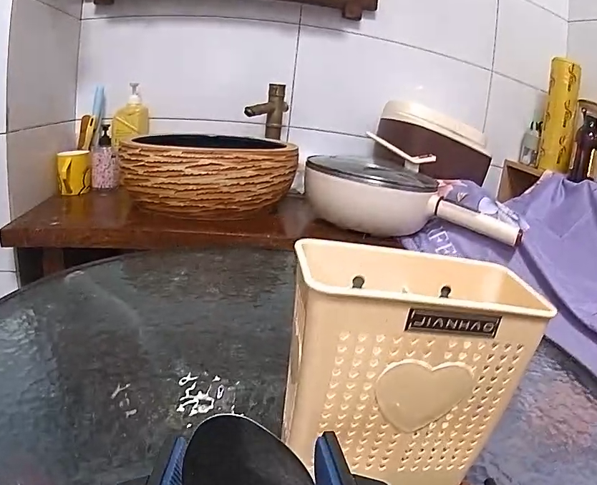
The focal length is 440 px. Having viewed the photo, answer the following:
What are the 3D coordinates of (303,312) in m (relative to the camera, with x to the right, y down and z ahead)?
(0.002, 0.034, 0.215)

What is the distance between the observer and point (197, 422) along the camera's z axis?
0.31 metres

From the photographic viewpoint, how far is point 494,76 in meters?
1.22

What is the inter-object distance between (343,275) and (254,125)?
98.9 cm

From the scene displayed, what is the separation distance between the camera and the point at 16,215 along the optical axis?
788 millimetres

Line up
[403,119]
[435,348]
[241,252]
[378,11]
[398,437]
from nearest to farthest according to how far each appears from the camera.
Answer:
[435,348] → [398,437] → [241,252] → [403,119] → [378,11]

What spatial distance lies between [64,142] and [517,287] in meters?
1.10

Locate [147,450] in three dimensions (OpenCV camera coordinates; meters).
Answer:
(-0.106, 0.145, 0.272)

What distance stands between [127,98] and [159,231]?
559 millimetres

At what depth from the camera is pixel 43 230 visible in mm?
721

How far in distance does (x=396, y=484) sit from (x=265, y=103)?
974 millimetres

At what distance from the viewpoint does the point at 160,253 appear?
0.65 m

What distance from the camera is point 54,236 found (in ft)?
2.39

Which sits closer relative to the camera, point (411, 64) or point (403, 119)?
point (403, 119)

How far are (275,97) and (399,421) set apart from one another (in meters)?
0.97

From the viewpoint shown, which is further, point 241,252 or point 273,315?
point 241,252

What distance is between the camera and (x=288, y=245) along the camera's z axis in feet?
2.60

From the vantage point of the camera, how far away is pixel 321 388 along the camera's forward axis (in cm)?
21.2

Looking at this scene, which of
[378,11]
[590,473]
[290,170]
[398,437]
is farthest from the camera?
[378,11]

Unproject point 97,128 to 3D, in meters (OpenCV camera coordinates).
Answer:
(-0.516, -0.324, 1.055)

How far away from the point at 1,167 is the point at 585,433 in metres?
1.02

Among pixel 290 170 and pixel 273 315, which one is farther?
pixel 290 170

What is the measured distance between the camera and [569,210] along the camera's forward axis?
3.125 feet
